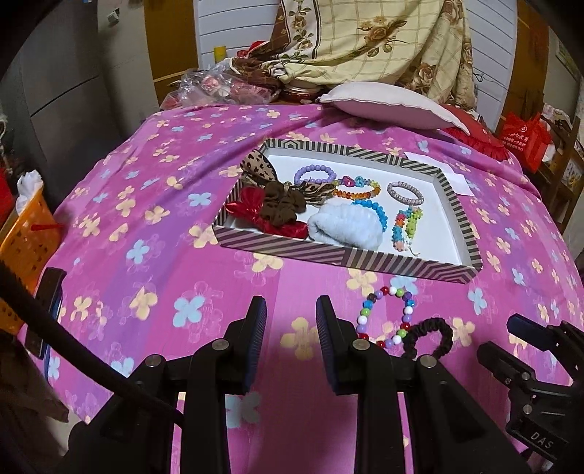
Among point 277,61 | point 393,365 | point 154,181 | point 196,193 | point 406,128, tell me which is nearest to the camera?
point 393,365

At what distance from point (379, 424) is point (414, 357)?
178mm

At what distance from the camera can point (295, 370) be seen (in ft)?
0.59

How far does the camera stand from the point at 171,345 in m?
0.19

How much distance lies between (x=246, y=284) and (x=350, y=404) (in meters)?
0.16

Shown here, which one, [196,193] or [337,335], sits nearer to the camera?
[337,335]

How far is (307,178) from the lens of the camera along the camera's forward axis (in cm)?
35.2

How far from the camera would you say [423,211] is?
31.1cm

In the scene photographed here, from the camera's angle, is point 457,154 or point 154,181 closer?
point 154,181

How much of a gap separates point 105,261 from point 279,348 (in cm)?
27.5

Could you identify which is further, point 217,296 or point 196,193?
point 196,193

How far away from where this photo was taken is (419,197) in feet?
1.08

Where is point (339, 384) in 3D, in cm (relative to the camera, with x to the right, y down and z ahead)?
(1.6, 4.8, 6.6)

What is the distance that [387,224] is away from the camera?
0.29 metres

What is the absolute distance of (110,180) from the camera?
39.0 cm

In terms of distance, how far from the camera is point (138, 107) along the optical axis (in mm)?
1066

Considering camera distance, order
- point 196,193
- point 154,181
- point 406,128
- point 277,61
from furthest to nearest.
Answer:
point 277,61 > point 406,128 > point 154,181 > point 196,193

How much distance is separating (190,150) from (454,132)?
82.1cm

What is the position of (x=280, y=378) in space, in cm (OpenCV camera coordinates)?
(-1.1, 11.9, 17.4)

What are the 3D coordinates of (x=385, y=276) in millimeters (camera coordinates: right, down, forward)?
(108, 36, 241)

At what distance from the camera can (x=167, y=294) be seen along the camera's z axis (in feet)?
0.73

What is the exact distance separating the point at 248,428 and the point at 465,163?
2.317ft

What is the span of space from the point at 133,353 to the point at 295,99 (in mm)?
930
